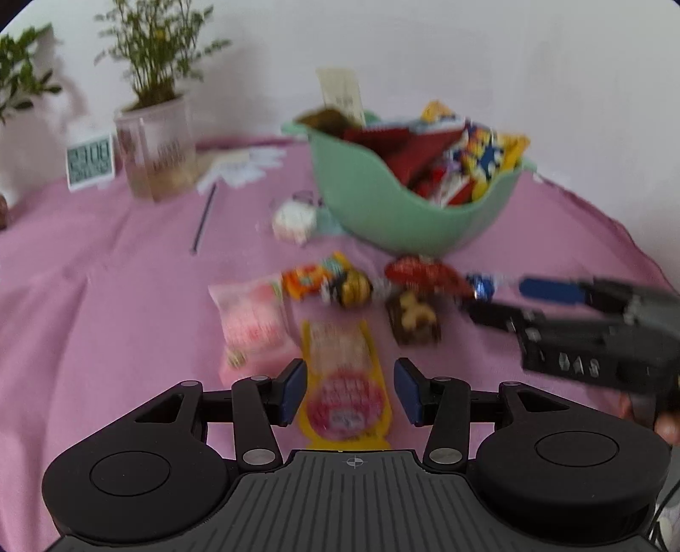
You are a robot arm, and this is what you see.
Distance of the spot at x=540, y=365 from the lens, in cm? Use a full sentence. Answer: Seen from the camera, the spot at x=540, y=365 lies at a depth of 12.8 cm.
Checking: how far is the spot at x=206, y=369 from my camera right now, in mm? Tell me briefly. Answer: The spot at x=206, y=369 is at a depth of 173 mm.
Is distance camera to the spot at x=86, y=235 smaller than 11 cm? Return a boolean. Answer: False
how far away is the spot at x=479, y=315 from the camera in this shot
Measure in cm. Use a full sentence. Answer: From the lens, the spot at x=479, y=315 is about 20.1 cm away.
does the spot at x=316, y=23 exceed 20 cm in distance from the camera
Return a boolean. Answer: True
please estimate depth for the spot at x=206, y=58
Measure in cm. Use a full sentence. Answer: The spot at x=206, y=58 has a depth from the camera of 33.4 cm.
